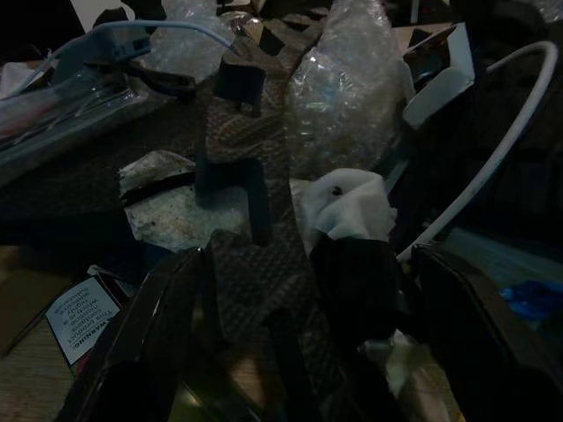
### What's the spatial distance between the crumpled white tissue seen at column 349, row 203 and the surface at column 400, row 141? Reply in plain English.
The segment joining the crumpled white tissue seen at column 349, row 203 and the surface at column 400, row 141 has a length of 100 millimetres.

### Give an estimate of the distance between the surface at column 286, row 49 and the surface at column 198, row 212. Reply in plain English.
The straight-line distance between the surface at column 286, row 49 and the surface at column 198, row 212 is 123 millimetres.

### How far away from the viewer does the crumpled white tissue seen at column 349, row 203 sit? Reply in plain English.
The crumpled white tissue seen at column 349, row 203 lies at roughly 107 millimetres from the camera.

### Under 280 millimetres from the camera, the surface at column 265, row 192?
Yes

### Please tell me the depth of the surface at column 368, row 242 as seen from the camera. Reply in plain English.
The range from the camera to the surface at column 368, row 242 is 107 millimetres.

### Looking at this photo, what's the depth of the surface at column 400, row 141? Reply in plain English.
Relative to the camera, the surface at column 400, row 141 sits at a depth of 191 millimetres.

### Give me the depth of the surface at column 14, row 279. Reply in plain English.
The surface at column 14, row 279 is at a depth of 231 millimetres.

